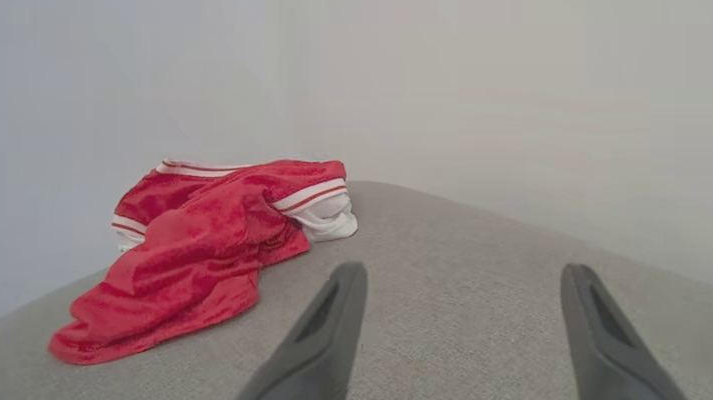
Kindly provide the distance between the garment at x=208, y=252 and pixel x=304, y=45. Answer in cm. Number only.
58.8

Kindly provide the distance between pixel x=447, y=341 and pixel x=670, y=314. Answer in cm. Number only.
17.1

Kindly provide the distance between pixel x=125, y=67 and pixel x=272, y=123. Answer in cm. Number only.
27.2

